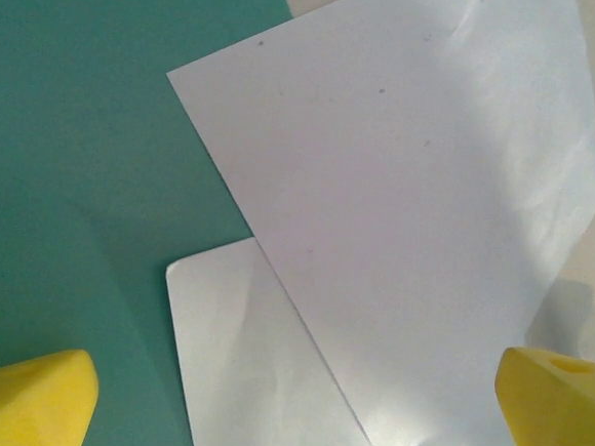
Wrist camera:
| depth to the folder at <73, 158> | 10 cm |
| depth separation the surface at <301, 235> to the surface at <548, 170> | 12 cm |
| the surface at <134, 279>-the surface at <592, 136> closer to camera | the surface at <134, 279> |
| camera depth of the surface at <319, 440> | 15 cm |
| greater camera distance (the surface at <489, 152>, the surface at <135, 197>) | the surface at <489, 152> |
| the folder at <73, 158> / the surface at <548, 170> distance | 28 cm |
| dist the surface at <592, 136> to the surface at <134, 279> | 35 cm |
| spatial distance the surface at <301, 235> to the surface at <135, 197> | 6 cm |
